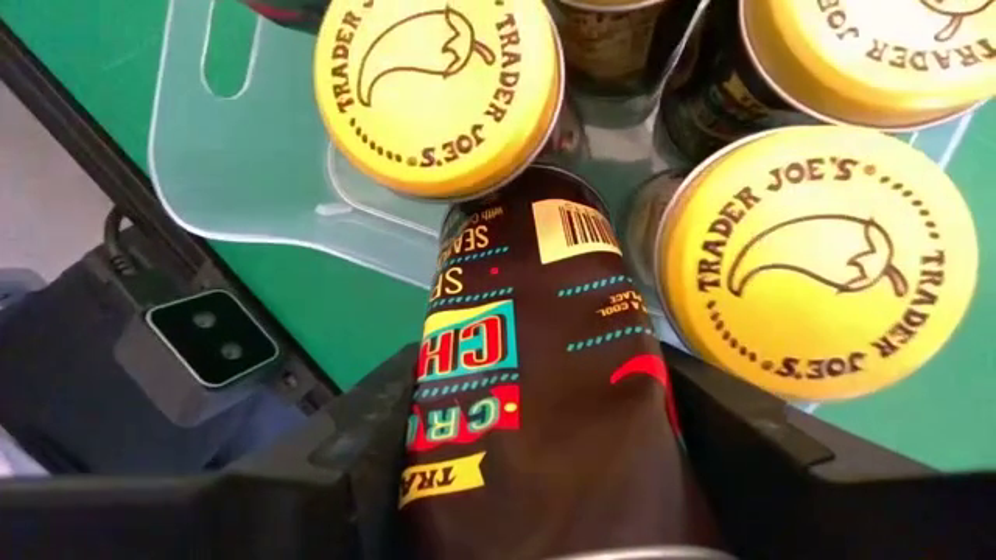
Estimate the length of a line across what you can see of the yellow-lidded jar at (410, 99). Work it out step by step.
Real span ≈ 4.9 cm
Edge pixels: (318, 99), (561, 99)
Apparent span = 561 − 318 = 243 px
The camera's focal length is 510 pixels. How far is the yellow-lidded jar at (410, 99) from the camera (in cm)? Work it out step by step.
Depth = focal length × real span / apparent span = 510 × 4.9 / 243 = 10.3 cm
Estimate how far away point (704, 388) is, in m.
0.076
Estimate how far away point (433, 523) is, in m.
0.068
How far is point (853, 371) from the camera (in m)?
0.090
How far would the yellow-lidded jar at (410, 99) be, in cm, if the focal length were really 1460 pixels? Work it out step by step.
Depth = focal length × real span / apparent span = 1460 × 4.9 / 243 = 29.4 cm
